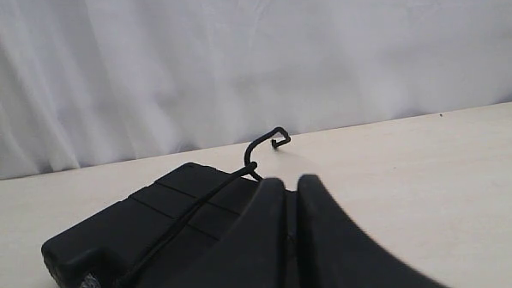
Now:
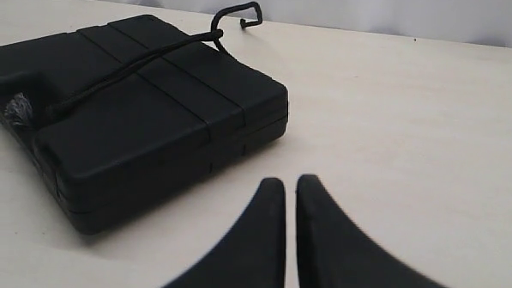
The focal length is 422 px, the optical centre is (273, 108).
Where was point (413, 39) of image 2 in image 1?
[439, 114]
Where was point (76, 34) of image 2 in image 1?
[129, 200]
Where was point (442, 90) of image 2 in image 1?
[485, 159]
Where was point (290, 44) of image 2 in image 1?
[322, 151]
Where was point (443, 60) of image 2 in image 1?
[476, 128]
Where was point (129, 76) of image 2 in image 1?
[182, 229]
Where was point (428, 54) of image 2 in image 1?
[458, 126]
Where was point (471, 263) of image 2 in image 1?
out of view
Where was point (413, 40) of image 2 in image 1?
[440, 116]
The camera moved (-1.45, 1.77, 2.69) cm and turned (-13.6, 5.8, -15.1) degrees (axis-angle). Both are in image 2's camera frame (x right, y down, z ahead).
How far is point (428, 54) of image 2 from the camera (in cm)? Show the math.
In image 1: (458, 126)
Lens distortion: small
With the camera's turn undone = (458, 126) rotated by (13.6, -5.8, 15.1) degrees = (413, 68)
Disparity in x = 413 - 428 = -15 px
Pixels from centre = 413 - 273 = 140 px
Depth = (focal length * move right - pixels from centre * move ahead) / disparity = (422 * (-1.45) - 140 * 2.69) / (-15) = (-611.9 - 376.6) / (-15) = -988.5 / (-15) = 65.9 cm
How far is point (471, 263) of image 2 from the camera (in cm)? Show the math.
In image 1: out of view, so can't triangulate
Depth by eye ~ 33.1 cm
